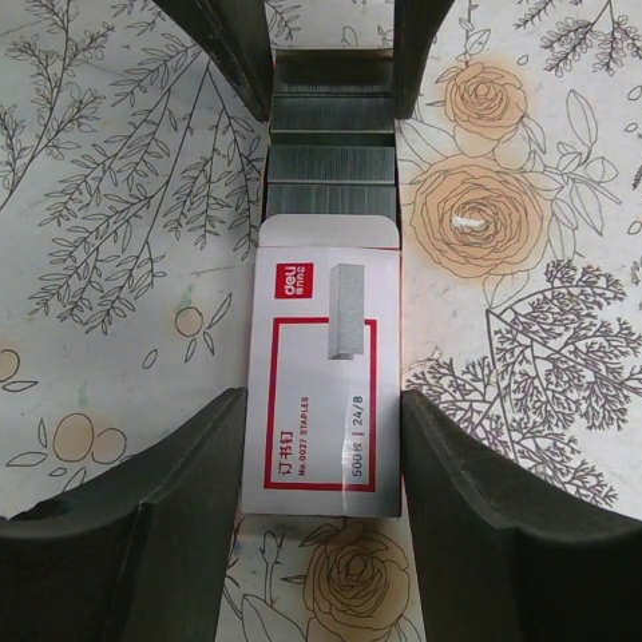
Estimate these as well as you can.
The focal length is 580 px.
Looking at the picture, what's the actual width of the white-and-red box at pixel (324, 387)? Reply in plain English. For the white-and-red box at pixel (324, 387), the width is 3.7 cm.
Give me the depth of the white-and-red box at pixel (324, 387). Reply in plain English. In camera coordinates, the white-and-red box at pixel (324, 387) has a depth of 14.2 cm.
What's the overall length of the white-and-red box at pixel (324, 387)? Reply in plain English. Measured end to end, the white-and-red box at pixel (324, 387) is approximately 7.7 cm.
